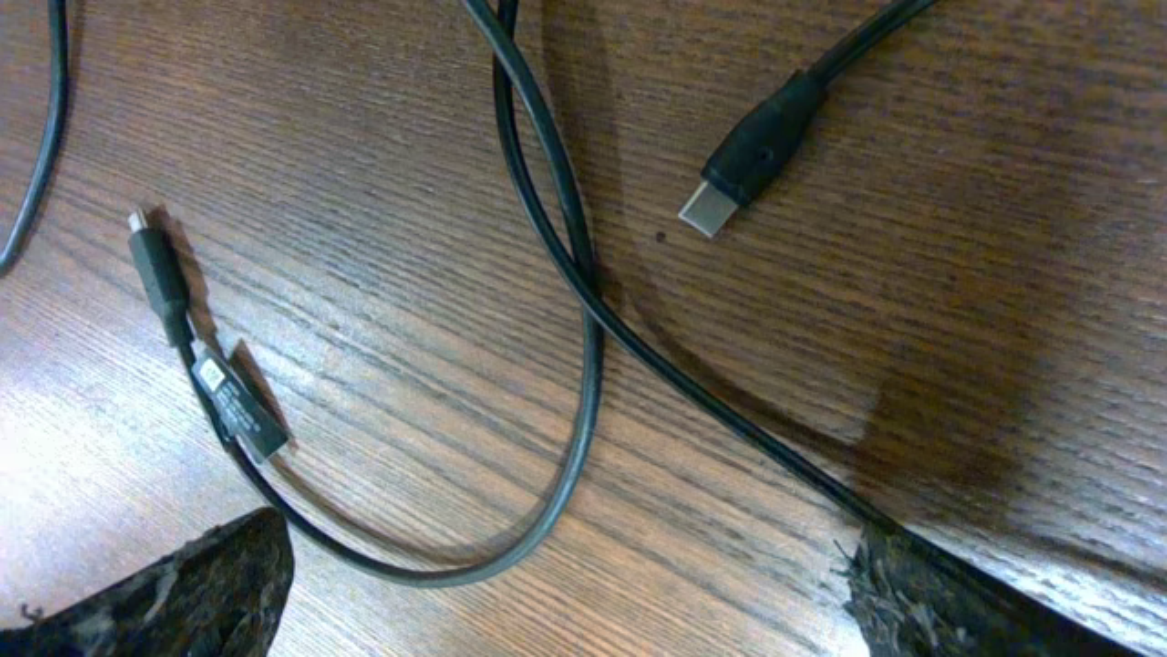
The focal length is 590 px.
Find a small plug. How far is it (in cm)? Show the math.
Position in the image: (755, 152)
Edges: (696, 227), (813, 78)
Size in pixels = sqrt((813 - 696)**2 + (227 - 78)**2) = 189 px
Real size ~ 2.9 cm
Depth = focal length * real size / size in pixels = 590 * 2.9 / 189 = 9.1 cm
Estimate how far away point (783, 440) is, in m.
0.107
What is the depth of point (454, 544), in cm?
14.6
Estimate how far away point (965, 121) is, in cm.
8.6
